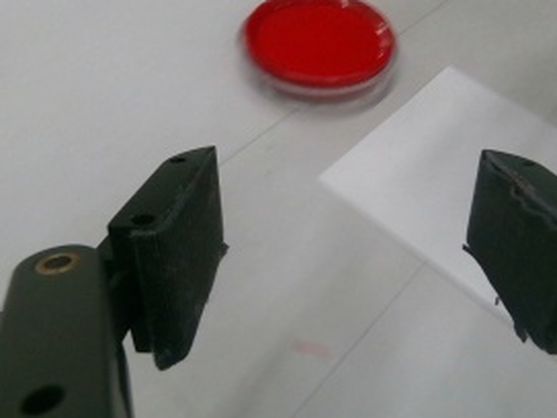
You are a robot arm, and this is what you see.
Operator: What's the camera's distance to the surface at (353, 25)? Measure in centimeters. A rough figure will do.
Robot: I'd estimate 23 cm.
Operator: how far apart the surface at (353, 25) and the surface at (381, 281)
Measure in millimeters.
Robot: Close to 141 mm.
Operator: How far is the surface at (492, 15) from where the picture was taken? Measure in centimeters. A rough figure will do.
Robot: About 26 cm from the camera.
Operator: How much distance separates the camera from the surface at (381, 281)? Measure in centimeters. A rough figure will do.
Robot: Depth: 16 cm.
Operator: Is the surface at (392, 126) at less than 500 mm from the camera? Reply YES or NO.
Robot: YES.
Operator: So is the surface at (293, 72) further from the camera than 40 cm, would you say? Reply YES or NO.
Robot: NO.
